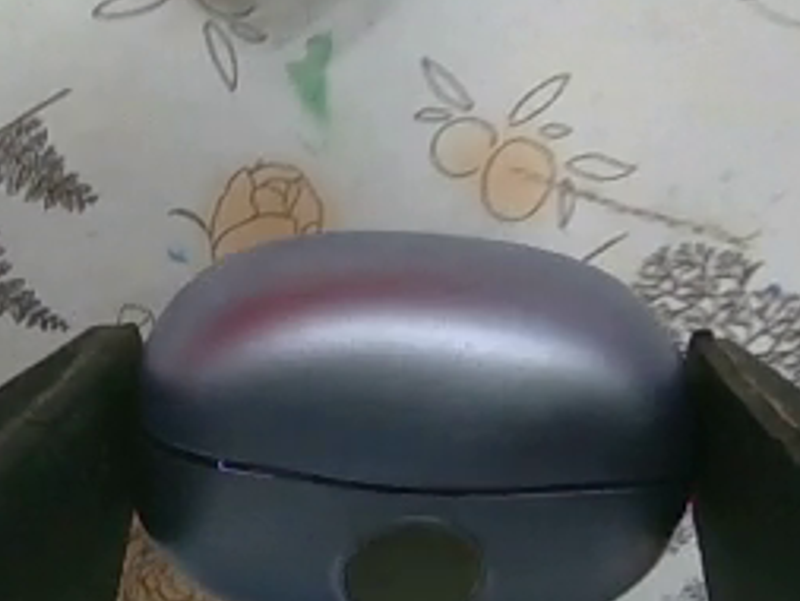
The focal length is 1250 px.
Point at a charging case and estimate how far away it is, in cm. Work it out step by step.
Location: (412, 431)
Edges: (142, 424), (692, 437)
Size in pixels = sqrt((692 - 142)**2 + (437 - 424)**2) = 550 px
Real size ~ 5.8 cm
Distance = focal length * real size / size in pixels = 1250 * 5.8 / 550 = 13.2 cm
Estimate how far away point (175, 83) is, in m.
0.178
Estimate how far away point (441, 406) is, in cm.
12.5
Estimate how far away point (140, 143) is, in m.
0.178
